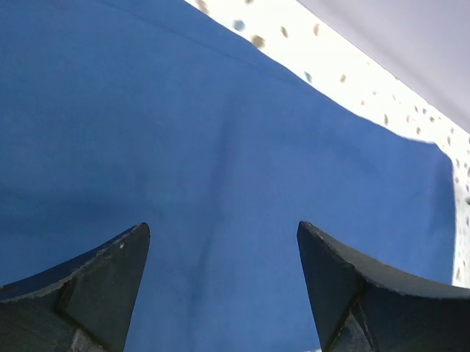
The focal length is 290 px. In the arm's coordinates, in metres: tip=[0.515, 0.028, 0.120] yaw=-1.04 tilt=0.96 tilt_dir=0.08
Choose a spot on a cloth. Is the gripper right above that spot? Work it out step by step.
Cloth: at (142, 114)
Going straight down, the gripper lands at: (159, 206)
Gap right in the picture: about -0.014 m
Gap up in the picture: about 0.074 m
Picture right, in the arm's axes = (cos(yaw), sin(yaw)) = (cos(-1.04), sin(-1.04)) = (0.506, -0.862)
Picture up, in the arm's axes = (-sin(yaw), cos(yaw)) = (0.862, 0.506)
Move = gap right * picture right + gap up * picture up = -0.014 * (0.506, -0.862) + 0.074 * (0.862, 0.506) = (0.057, 0.050) m
Target = tip + move = (0.515, 0.028) + (0.057, 0.050) = (0.572, 0.078) m
Distance to move = sqrt(0.057^2 + 0.050^2) = 0.076 m
Lined up (within 0.02 m)? 0.076 >= 0.02, so no
